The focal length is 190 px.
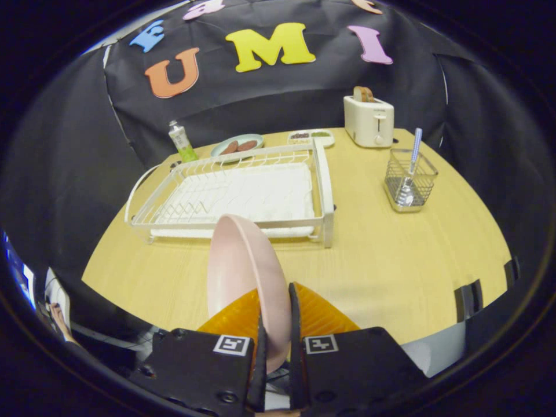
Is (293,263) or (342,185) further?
(342,185)

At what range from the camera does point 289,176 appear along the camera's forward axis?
1.474 feet

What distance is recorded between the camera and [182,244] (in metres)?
0.350

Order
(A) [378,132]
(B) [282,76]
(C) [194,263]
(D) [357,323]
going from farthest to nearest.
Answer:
(B) [282,76] → (A) [378,132] → (C) [194,263] → (D) [357,323]

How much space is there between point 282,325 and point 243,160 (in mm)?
549

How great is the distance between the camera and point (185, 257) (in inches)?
12.78

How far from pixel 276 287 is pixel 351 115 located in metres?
0.637

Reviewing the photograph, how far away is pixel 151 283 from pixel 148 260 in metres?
0.070

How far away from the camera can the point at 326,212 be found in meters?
0.230

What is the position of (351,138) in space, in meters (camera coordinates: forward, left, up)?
(0.631, -0.282, 0.312)

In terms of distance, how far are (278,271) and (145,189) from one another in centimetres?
73.0

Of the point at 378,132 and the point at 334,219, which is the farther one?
the point at 378,132

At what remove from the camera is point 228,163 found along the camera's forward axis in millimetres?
572

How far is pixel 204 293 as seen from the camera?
0.852 ft

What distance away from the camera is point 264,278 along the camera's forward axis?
0.104 m

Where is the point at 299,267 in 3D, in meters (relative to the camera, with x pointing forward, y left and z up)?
(0.268, -0.033, -0.102)

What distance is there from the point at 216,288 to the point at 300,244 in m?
0.155

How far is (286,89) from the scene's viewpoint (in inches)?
25.45

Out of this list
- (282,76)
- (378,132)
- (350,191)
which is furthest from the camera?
(282,76)

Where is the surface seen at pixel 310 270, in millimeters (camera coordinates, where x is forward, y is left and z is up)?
(261, -48, -106)

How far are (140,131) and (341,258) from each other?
3.659 feet

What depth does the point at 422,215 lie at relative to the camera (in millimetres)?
300

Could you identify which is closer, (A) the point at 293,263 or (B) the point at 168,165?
(A) the point at 293,263
